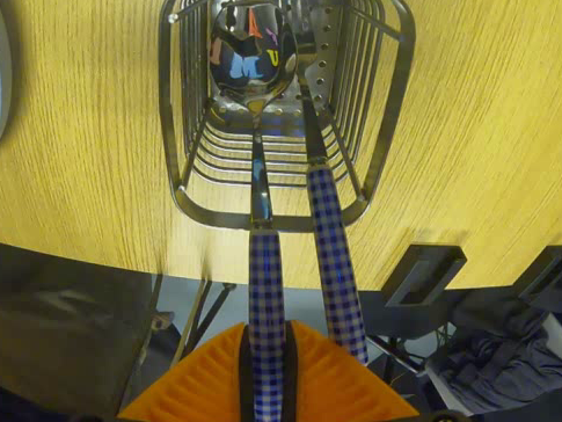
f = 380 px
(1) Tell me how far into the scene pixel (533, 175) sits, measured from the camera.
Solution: Somewhere near 9.6 in.
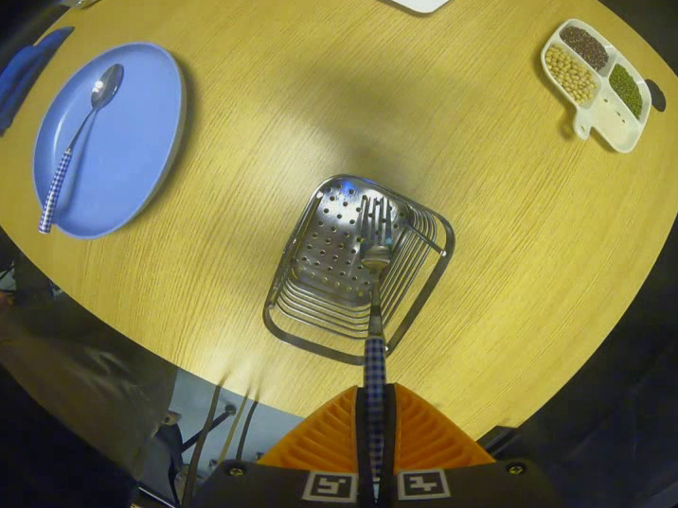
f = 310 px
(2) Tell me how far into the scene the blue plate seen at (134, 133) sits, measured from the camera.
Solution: Somewhere near 8.9 in.
